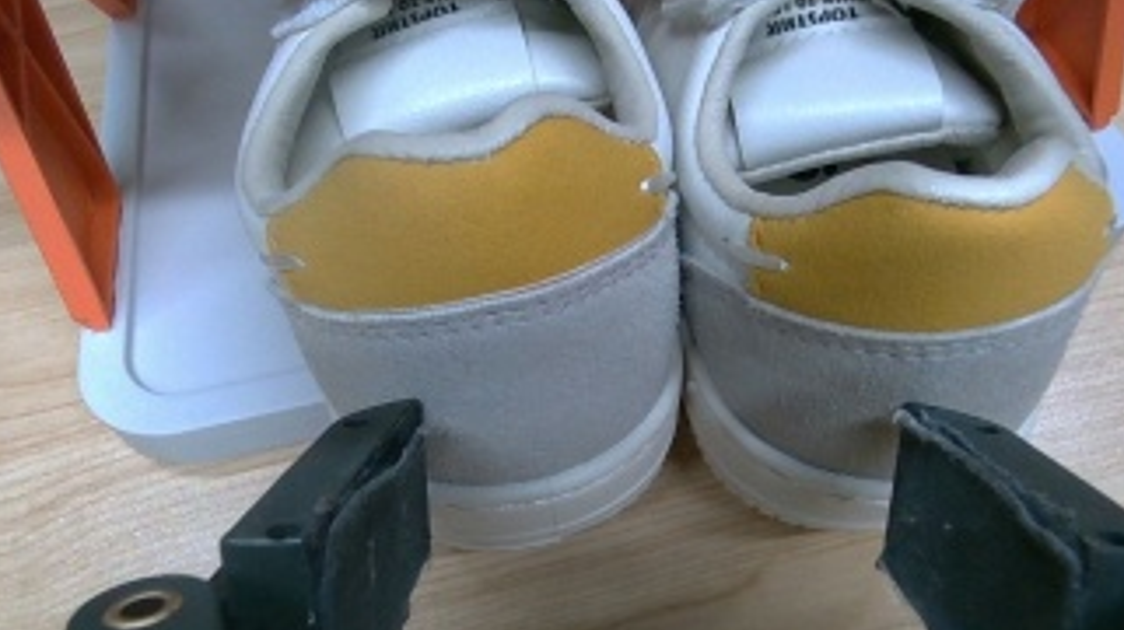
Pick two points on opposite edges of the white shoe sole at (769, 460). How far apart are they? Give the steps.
Actual size ≈ 3.2 cm
Edges: (689, 406), (868, 528)
Size in the image = √((868 − 689)² + (528 − 406)²) = 217 px
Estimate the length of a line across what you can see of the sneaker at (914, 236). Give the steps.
Actual size ≈ 5.2 cm
Edges: (686, 268), (1112, 209)
Size in the image = √((1112 − 686)² + (268 − 209)²) = 430 px
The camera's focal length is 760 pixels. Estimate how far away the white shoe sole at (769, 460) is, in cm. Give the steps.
Depth = focal length × actual size ÷ size in the image = 760 × 3.2 ÷ 217 = 11.2 cm
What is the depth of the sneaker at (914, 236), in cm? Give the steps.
Depth = focal length × actual size ÷ size in the image = 760 × 5.2 ÷ 430 = 9.2 cm
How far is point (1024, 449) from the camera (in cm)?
8.4
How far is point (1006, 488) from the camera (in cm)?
7.7
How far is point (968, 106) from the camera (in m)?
0.12
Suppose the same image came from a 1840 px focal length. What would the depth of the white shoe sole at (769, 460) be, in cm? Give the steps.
Depth = focal length × actual size ÷ size in the image = 1840 × 3.2 ÷ 217 = 27.1 cm
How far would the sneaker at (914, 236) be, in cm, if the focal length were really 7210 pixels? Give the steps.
Depth = focal length × actual size ÷ size in the image = 7210 × 5.2 ÷ 430 = 87.2 cm
